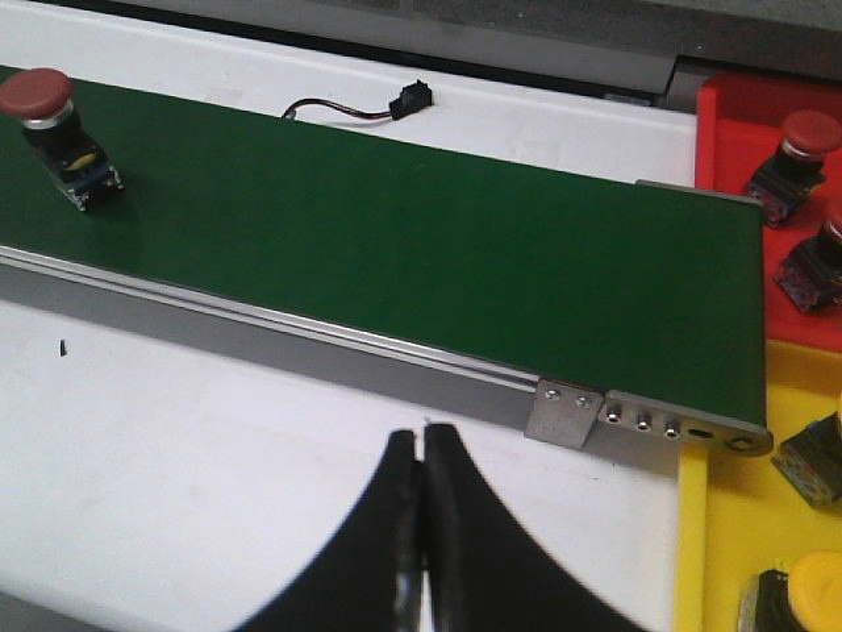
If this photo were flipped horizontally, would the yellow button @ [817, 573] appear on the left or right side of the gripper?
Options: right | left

left

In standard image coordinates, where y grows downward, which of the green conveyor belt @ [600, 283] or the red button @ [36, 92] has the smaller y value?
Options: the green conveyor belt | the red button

the red button

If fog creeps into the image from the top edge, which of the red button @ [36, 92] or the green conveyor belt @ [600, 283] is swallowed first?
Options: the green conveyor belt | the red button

the red button

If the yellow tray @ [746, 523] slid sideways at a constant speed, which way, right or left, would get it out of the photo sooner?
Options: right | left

right

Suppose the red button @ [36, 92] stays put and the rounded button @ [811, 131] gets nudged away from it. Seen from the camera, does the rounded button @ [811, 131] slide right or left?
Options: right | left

right

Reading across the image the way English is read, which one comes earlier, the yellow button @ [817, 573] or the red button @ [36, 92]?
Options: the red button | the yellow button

the red button

